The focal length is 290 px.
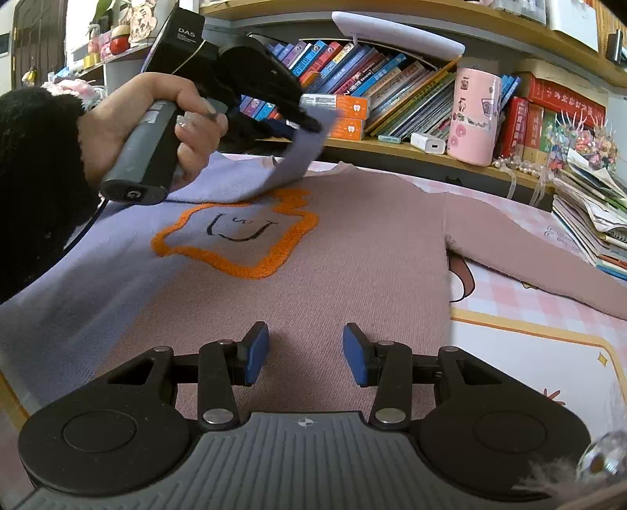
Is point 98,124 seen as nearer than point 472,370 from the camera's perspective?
No

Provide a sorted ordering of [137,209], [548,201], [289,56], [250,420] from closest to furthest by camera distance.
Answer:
[250,420], [137,209], [548,201], [289,56]

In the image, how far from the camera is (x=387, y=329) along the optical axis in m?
0.171

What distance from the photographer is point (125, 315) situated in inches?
6.68

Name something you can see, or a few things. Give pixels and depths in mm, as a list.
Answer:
- pink checked mat (528,314): 181 mm
- pink cup (473,118): 368 mm
- mauve sleeve (528,251): 245 mm
- sweater (352,267): 223 mm
- white charger (428,143): 430 mm

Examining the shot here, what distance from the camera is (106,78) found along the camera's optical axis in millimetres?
612

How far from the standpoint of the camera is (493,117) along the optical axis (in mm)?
358

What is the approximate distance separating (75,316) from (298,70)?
0.559m

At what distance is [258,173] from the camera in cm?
41.0

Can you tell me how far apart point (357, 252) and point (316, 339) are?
3.80 inches

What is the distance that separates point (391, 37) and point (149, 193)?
0.452m

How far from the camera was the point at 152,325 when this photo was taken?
0.542ft

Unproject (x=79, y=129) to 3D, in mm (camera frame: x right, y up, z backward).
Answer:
(-127, 75, -118)

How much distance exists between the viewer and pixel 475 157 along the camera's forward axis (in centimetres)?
40.0

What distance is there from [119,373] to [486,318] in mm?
220

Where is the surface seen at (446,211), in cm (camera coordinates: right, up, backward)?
(16.4, 5.7, -30.3)

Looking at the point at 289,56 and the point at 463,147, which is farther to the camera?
the point at 289,56

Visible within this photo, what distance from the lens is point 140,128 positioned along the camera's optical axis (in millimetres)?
146
